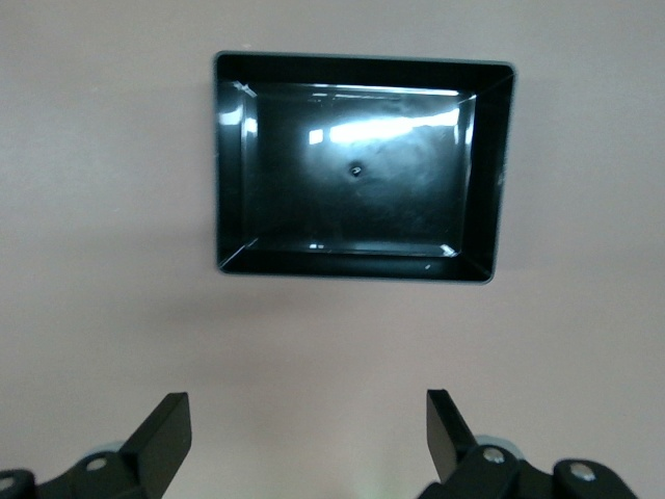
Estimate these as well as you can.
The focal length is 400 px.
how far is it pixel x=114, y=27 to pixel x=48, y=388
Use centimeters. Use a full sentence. Going straight from pixel x=114, y=27 to pixel x=48, y=388 covers 52.4 cm.
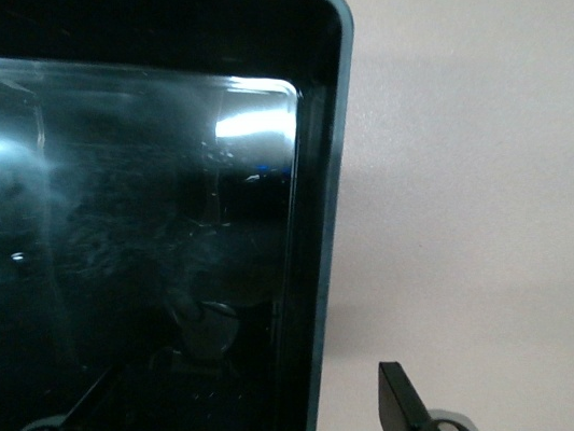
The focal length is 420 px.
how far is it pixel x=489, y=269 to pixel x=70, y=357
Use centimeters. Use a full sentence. Going straight from pixel x=489, y=269 to pixel x=70, y=357 covers 24.9 cm.
